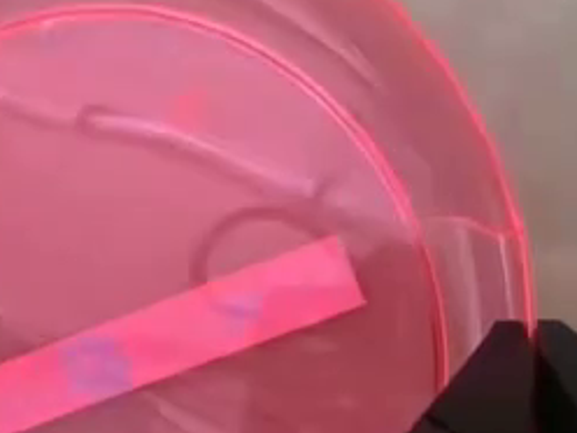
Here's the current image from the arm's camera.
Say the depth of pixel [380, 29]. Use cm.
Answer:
12.5 centimeters from the camera.
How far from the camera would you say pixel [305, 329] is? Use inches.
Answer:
Approximately 5.0 inches.
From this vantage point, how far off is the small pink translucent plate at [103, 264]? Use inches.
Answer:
Maybe 5.4 inches.
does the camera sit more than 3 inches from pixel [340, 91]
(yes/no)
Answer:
yes
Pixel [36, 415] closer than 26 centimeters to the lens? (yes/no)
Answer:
yes
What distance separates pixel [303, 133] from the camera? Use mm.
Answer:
128 millimeters, roughly.
